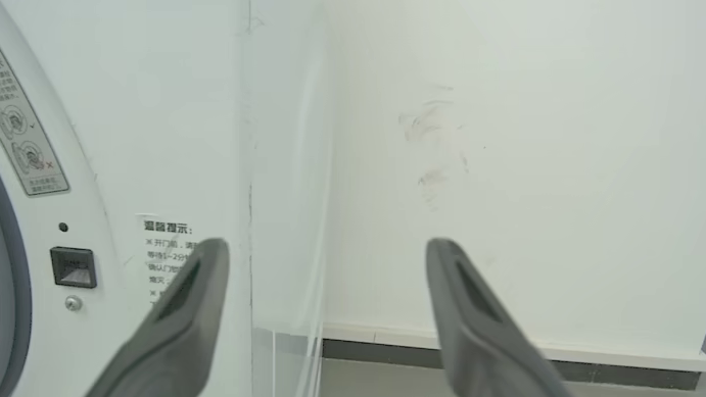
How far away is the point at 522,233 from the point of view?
872mm

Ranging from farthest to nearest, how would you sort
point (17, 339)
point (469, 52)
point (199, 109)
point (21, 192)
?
point (469, 52)
point (17, 339)
point (21, 192)
point (199, 109)

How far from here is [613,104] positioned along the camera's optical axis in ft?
2.642

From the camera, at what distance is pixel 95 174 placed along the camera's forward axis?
0.221m

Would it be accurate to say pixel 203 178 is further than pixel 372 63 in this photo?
No

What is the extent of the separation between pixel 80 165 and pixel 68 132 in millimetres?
17

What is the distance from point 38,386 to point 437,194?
67.8 centimetres

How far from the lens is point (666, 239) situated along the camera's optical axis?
857mm

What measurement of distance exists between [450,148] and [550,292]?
31.5cm

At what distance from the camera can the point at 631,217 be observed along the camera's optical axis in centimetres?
85.1

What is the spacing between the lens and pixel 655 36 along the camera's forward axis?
774 mm

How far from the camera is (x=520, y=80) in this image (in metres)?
0.804

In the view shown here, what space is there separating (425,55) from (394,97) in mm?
78

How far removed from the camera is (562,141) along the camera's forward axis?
32.51 inches

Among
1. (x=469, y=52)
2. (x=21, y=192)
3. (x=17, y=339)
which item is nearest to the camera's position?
(x=21, y=192)

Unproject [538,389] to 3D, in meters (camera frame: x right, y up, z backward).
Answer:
(0.028, -0.029, -0.076)

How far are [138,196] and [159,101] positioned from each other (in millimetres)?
45

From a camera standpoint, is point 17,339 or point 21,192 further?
point 17,339

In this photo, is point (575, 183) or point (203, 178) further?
point (575, 183)

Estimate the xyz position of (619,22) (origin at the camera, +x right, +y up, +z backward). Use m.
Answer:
(0.391, 0.258, -0.772)

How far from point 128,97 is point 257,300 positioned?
11.4 centimetres

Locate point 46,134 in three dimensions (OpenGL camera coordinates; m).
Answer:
(-0.148, 0.031, -0.236)

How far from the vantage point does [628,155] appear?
82.4 centimetres
